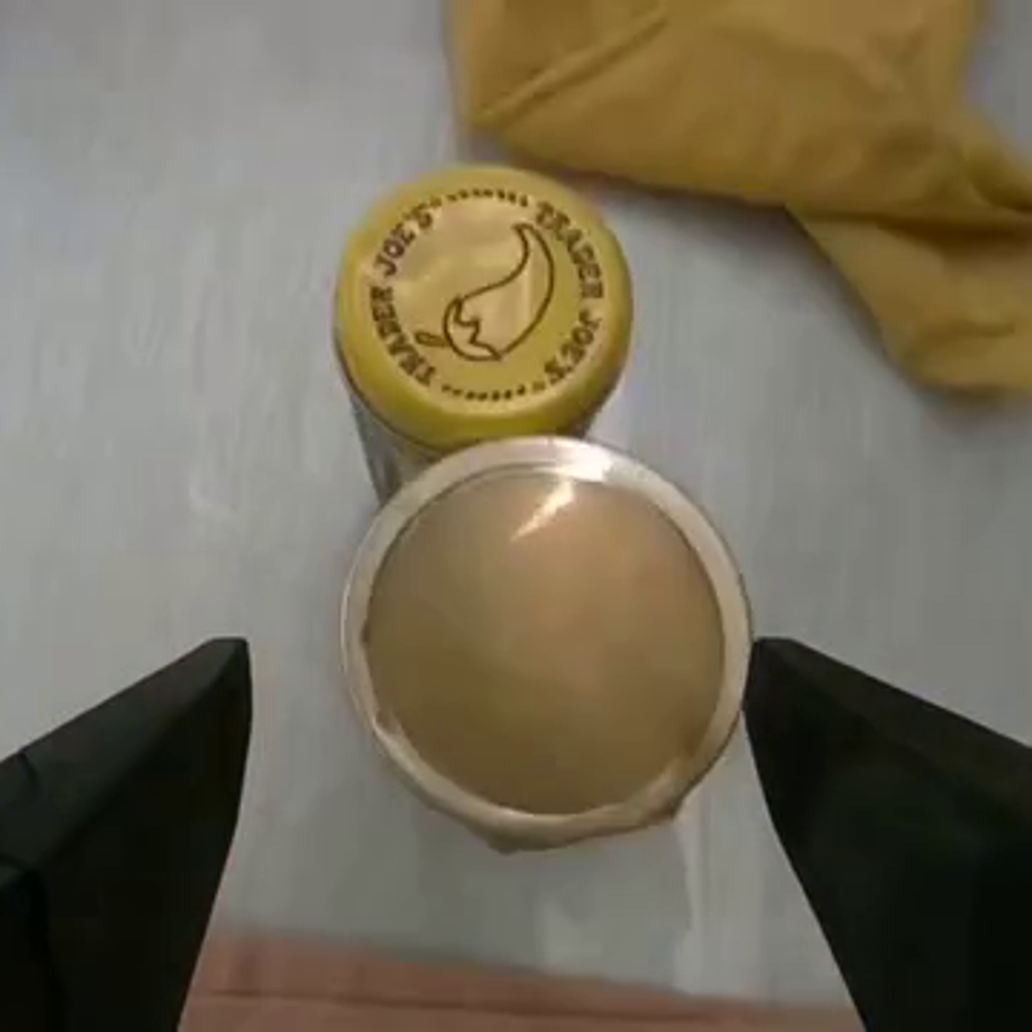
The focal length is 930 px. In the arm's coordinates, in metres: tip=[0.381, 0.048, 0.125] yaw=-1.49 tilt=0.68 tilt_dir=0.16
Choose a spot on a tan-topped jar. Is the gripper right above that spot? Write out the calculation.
Tan-topped jar: at (543, 637)
Spot straight below the gripper: (508, 704)
Offset right in the picture ≈ 0.006 m
Offset up in the picture ≈ 0.009 m
Picture right, in the arm's axes = (cos(yaw), sin(yaw)) = (cos(-1.49), sin(-1.49)) = (0.081, -0.997)
Picture up, in the arm's axes = (-sin(yaw), cos(yaw)) = (0.997, 0.081)
Move = offset right × picture right + offset up × picture up = 0.006 × (0.081, -0.997) + 0.009 × (0.997, 0.081) = (0.009, -0.005) m
Target = tip + move = (0.381, 0.048) + (0.009, -0.005) = (0.390, 0.043) m
Distance to move = √(0.009² + (-0.005)²) = 0.010 m
Lined up (within 0.02 m)? 0.010 < 0.02, so yes
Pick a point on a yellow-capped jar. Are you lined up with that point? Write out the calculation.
Yellow-capped jar: at (483, 302)
Spot straight below the gripper: (508, 704)
Offset right in the picture ≈ -0.002 m
Offset up in the picture ≈ 0.062 m
Picture right, in the arm's axes = (cos(yaw), sin(yaw)) = (cos(-1.49), sin(-1.49)) = (0.081, -0.997)
Picture up, in the arm's axes = (-sin(yaw), cos(yaw)) = (0.997, 0.081)
Move = offset right × picture right + offset up × picture up = -0.002 × (0.081, -0.997) + 0.062 × (0.997, 0.081) = (0.062, 0.007) m
Target = tip + move = (0.381, 0.048) + (0.062, 0.007) = (0.443, 0.055) m
Distance to move = √(0.062² + 0.007²) = 0.062 m
Lined up (within 0.02 m)? 0.062 ≥ 0.02, so no
